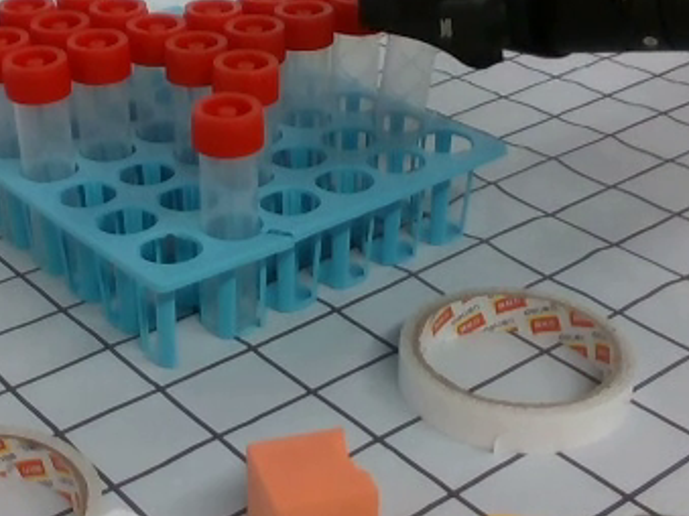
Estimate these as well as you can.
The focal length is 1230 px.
Q: Tell me the distance between the surface at (x=582, y=159) and the surface at (x=523, y=11).
a) 23.1 cm
b) 36.1 cm
c) 14.8 cm
A: a
Q: Could you estimate how far the surface at (x=183, y=478) is from the camera?
a) 29.0 cm
b) 46.4 cm
A: b
Q: Can you estimate how far the surface at (x=667, y=409) is from the surface at (x=297, y=84)?
a) 46.9 cm
b) 23.4 cm
c) 94.4 cm
A: b
Q: How far does the surface at (x=297, y=84) lie from the point of view of this shot?
a) 61.1 cm
b) 111.9 cm
A: a
